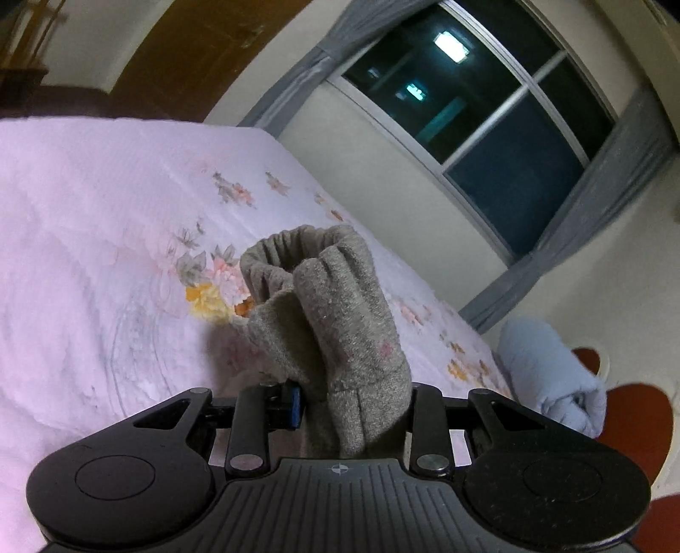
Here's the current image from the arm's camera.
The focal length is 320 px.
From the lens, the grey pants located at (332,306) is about 10.5 cm away.
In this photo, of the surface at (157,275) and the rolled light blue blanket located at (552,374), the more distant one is the rolled light blue blanket located at (552,374).
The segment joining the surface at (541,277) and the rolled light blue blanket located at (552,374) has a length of 102.2 cm.
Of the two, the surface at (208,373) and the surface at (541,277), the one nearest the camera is the surface at (208,373).
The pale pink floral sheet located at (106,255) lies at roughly 23.9 cm from the camera.
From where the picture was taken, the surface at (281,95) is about 130.6 cm away.
